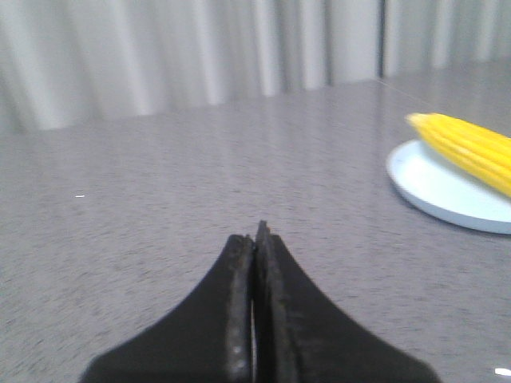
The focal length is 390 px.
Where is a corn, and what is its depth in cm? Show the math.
Pixel: (474, 148)
Endpoints: (454, 163), (477, 125)
Size in pixels = sqrt((477 - 454)^2 + (163 - 125)^2) = 44 px
Actual size ≈ 4.7 cm
Distance = focal length * actual size / size in pixels = 390 * 4.7 / 44 = 41.7 cm
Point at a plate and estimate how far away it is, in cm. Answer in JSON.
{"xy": [433, 183], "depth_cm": 41.8}
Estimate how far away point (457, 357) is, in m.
0.242
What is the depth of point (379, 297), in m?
0.290
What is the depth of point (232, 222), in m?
0.393
